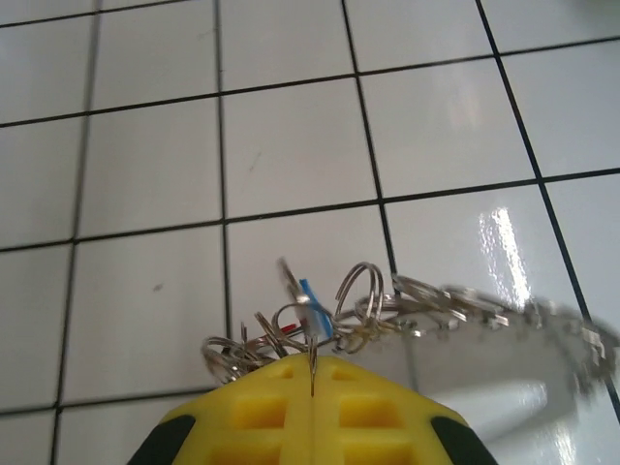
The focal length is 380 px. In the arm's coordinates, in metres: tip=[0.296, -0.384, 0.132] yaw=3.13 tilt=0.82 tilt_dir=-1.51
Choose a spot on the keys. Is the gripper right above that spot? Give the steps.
Keys: pixel (291, 327)
Where the gripper would land: (329, 375)
Error right in the picture ≈ -0.021 m
Error up in the picture ≈ 0.026 m
Picture right, in the arm's axes = (cos(yaw), sin(yaw)) = (cos(3.13), sin(3.13)) = (-1.000, 0.012)
Picture up, in the arm's axes = (-sin(yaw), cos(yaw)) = (-0.012, -1.000)
Move = error right × picture right + error up × picture up = -0.021 × (-1.000, 0.012) + 0.026 × (-0.012, -1.000) = (0.021, -0.026) m
Goal = tip + move = (0.296, -0.384) + (0.021, -0.026) = (0.317, -0.410) m
Length of the move = √(0.021² + (-0.026)²) = 0.033 m
Lined up (within 0.02 m)? 0.033 ≥ 0.02, so no
